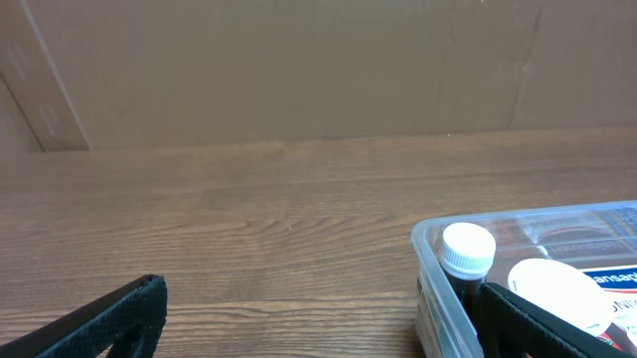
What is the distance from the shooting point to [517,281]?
0.13m

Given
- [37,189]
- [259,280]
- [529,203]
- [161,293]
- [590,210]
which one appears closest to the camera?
[161,293]

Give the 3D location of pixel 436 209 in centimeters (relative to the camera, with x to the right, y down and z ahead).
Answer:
(14.8, 3.7, 40.9)

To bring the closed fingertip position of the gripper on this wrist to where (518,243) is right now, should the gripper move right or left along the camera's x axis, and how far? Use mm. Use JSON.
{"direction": "right", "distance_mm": 155}

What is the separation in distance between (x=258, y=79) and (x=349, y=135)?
0.20 metres

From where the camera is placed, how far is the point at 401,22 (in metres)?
0.52

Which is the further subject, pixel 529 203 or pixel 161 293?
pixel 529 203

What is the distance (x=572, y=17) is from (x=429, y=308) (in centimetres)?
58.8

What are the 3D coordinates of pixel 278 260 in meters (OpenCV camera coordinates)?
(-0.044, 0.085, 0.341)

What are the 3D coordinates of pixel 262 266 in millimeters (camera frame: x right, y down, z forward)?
(-59, 89, 335)

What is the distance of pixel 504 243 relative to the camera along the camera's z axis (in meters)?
0.25

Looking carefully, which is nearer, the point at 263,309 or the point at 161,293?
the point at 161,293

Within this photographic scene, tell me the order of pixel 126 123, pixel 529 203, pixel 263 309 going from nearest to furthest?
pixel 263 309, pixel 529 203, pixel 126 123

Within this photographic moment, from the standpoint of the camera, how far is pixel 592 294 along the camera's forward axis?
124 mm

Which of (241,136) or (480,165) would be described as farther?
(241,136)

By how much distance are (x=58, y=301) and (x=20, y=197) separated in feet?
0.91

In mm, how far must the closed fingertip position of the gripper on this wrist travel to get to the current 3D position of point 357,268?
242

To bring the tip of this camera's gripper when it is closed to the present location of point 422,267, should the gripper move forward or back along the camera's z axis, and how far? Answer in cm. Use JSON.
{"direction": "forward", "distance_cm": 10.4}

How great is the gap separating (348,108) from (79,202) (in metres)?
0.45

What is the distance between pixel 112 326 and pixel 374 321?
0.24 metres

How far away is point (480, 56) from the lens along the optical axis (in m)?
0.55

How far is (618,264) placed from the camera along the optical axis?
26.9cm

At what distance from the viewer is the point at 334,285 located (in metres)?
0.31

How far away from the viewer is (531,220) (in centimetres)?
23.8

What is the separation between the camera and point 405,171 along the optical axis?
496 millimetres

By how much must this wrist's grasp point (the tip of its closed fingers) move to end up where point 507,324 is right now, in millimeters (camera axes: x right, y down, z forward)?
(47, 2, -16)

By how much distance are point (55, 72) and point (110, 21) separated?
142 millimetres
